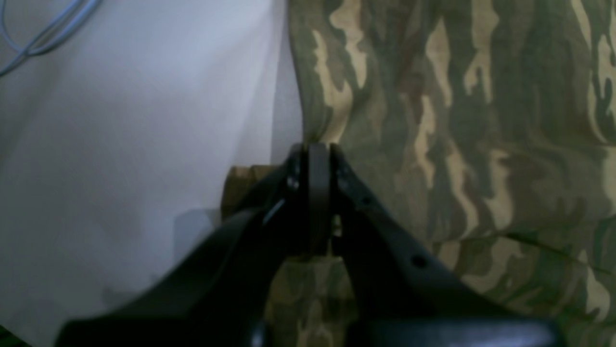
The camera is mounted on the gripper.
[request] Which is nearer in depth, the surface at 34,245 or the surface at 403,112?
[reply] the surface at 403,112
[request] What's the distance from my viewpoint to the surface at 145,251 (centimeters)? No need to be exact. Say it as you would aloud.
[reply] seventeen centimetres
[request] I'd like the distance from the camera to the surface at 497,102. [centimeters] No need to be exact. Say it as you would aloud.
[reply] sixteen centimetres
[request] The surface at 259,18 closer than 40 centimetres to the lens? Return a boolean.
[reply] true
